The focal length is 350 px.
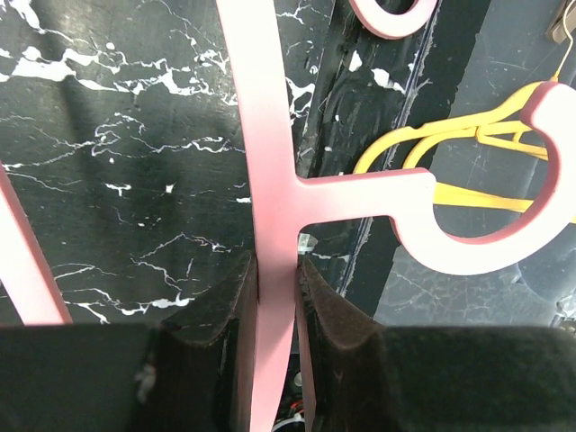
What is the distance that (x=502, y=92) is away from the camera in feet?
1.155

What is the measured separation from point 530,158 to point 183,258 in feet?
1.308

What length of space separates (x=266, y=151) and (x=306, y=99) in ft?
0.598

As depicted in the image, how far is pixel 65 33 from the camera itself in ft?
0.685

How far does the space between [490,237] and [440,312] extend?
0.328 m

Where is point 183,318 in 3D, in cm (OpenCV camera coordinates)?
(-2.3, 2.3, 8.3)

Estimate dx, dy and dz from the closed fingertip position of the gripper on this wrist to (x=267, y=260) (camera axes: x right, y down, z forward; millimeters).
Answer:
(-3, -3, -19)

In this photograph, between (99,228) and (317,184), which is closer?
(317,184)

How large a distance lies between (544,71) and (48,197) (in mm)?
470

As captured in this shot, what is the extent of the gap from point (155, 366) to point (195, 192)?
0.794ft

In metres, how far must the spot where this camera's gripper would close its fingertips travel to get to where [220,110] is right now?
0.151

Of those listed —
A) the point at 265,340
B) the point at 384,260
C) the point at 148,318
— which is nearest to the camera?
the point at 265,340

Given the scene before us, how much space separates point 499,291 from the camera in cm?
47.3

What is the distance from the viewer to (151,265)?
0.903ft

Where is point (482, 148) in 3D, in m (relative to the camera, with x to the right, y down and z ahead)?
(0.211, -0.074, 0.367)

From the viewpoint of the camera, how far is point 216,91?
251 millimetres

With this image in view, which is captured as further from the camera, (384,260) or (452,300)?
(452,300)

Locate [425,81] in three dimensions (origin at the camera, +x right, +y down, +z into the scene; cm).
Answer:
(12.8, -12.2, 31.2)

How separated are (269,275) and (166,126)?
0.530 feet

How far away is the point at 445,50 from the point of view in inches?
12.20

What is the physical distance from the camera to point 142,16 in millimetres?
220

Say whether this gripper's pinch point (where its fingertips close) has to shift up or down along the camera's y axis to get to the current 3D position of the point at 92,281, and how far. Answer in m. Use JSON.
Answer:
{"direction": "down", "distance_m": 0.028}

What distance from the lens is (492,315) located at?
1.596ft

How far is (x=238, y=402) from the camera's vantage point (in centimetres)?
7.0

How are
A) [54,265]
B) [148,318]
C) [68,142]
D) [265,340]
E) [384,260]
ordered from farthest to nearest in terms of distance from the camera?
[384,260] > [148,318] > [54,265] > [68,142] > [265,340]

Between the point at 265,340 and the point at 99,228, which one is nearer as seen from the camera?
the point at 265,340

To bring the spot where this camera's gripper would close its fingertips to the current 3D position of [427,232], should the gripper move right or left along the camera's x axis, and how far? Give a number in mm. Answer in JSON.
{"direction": "right", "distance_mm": 59}
